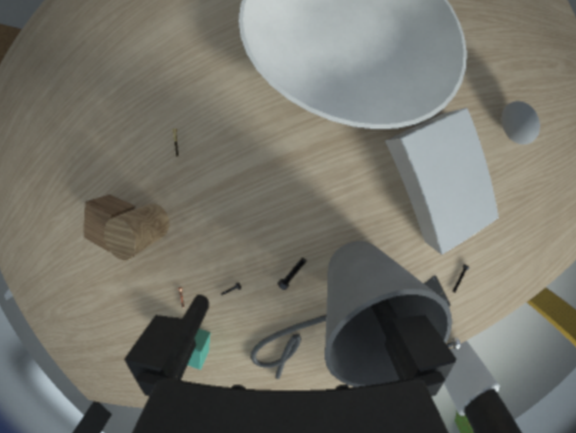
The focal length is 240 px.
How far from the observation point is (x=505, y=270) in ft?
0.665

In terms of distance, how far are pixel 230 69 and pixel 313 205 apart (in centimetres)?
13.4

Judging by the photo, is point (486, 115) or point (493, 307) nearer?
point (486, 115)

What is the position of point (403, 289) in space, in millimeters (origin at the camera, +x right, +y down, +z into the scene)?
(55, 34, 102)

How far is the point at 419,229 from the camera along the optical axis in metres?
0.197

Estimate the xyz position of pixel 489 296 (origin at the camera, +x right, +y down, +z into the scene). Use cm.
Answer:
(24.4, 9.3, 21.1)

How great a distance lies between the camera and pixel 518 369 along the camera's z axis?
4.146ft

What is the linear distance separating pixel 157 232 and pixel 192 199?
1.63 inches

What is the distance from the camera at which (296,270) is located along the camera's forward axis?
20.4 cm

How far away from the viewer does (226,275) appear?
0.710ft

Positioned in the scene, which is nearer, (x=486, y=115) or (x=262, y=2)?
(x=262, y=2)

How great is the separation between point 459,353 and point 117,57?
0.674 meters

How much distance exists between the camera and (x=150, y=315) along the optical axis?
9.28 inches

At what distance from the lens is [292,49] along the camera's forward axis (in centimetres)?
16.1

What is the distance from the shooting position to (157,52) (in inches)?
6.63

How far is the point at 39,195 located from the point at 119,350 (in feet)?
0.827

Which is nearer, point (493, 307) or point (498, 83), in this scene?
point (498, 83)
